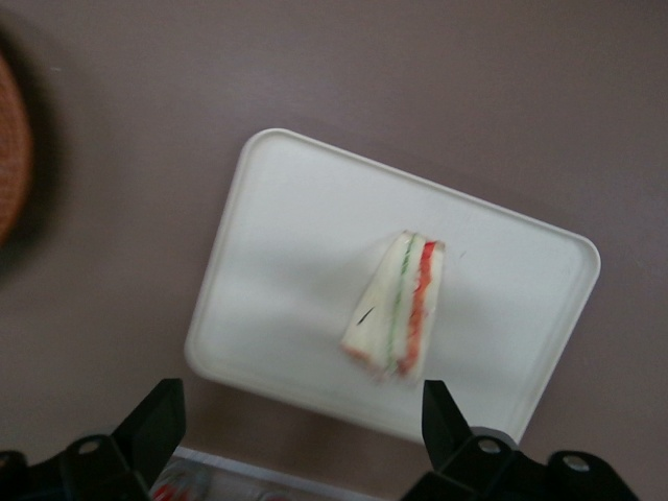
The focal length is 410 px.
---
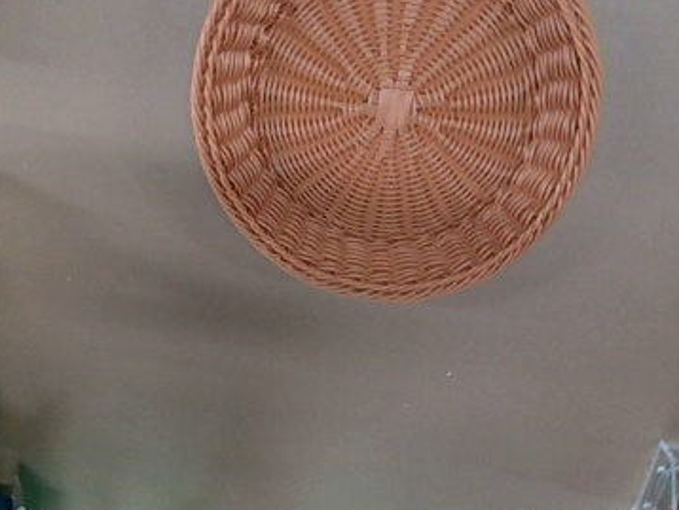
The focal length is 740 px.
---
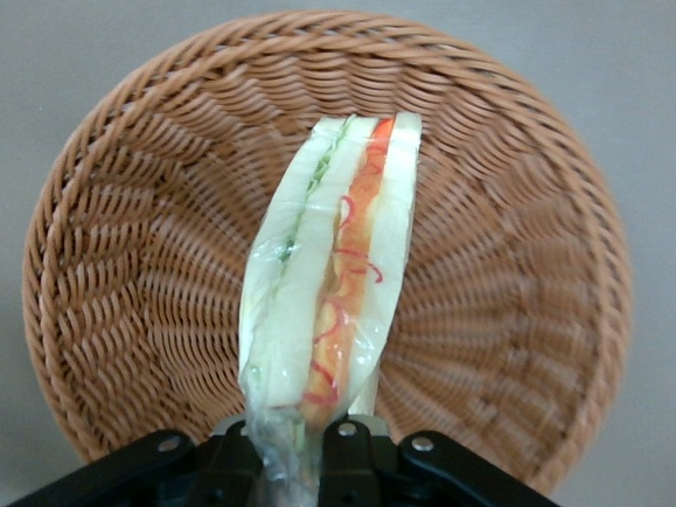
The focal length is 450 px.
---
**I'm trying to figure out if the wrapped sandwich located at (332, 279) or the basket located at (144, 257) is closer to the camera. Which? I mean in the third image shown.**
The wrapped sandwich sits closer.

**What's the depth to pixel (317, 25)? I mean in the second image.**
0.566 metres or so.

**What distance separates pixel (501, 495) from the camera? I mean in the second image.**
Roughly 0.696 metres.

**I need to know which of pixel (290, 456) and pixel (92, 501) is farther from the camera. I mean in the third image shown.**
Pixel (290, 456) sits farther back.

